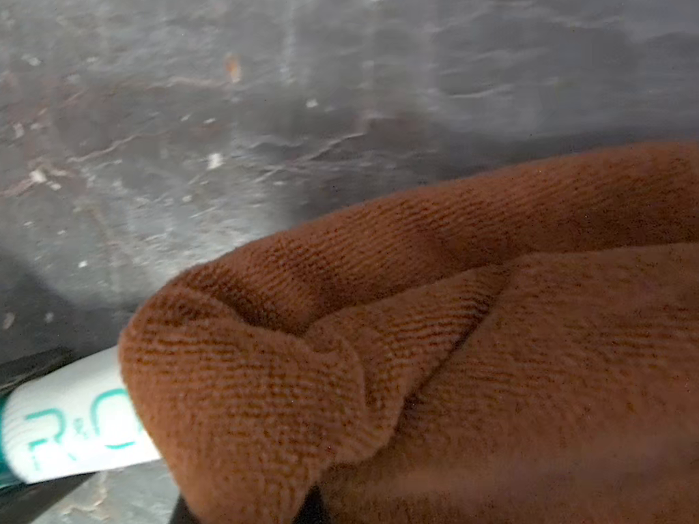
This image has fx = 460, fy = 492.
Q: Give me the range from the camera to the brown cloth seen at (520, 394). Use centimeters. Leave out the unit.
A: 9.8
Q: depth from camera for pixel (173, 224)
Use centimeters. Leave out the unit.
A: 13.6
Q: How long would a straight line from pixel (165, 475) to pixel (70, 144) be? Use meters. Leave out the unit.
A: 0.113
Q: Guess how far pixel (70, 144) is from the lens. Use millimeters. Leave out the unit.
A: 132
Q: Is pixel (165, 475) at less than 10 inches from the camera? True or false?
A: true
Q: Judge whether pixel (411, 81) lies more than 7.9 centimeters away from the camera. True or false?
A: true
